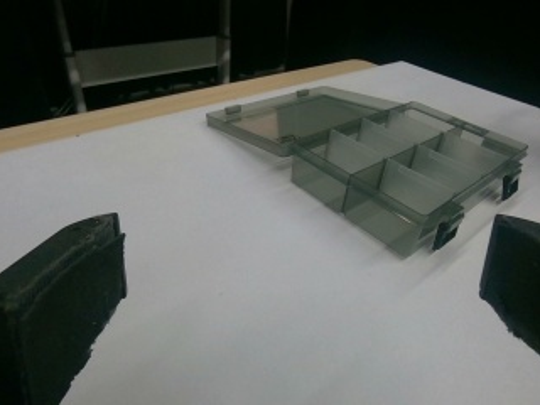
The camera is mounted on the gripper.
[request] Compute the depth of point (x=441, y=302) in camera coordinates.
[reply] Around 24.3 cm.
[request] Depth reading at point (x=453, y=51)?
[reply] Estimated at 75.2 cm.
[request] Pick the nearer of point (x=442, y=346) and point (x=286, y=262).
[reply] Closer: point (x=442, y=346)
